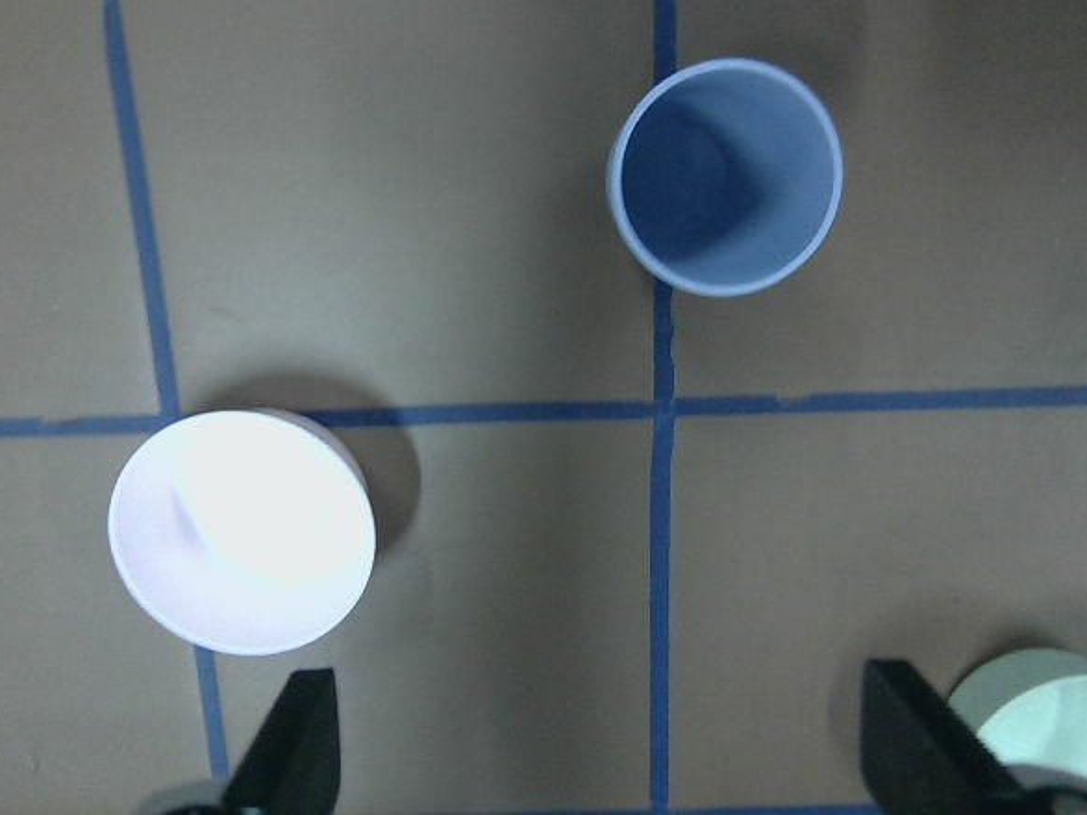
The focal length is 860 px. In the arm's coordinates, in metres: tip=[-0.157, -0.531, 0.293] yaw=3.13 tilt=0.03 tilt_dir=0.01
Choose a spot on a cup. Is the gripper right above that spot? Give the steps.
Cup: at (239, 523)
Where the gripper would land: (568, 425)
Gap right in the picture: about -0.175 m
Gap up in the picture: about -0.053 m
Picture right, in the arm's axes = (cos(yaw), sin(yaw)) = (cos(3.13), sin(3.13)) = (-1.000, 0.012)
Picture up, in the arm's axes = (-sin(yaw), cos(yaw)) = (-0.012, -1.000)
Move = gap right * picture right + gap up * picture up = -0.175 * (-1.000, 0.012) + (-0.053) * (-0.012, -1.000) = (0.176, 0.051) m
Goal = tip + move = (-0.157, -0.531) + (0.176, 0.051) = (0.019, -0.480) m
Length of the move = sqrt(0.176^2 + 0.051^2) = 0.183 m
Lined up (within 0.02 m)? 0.183 >= 0.02, so no
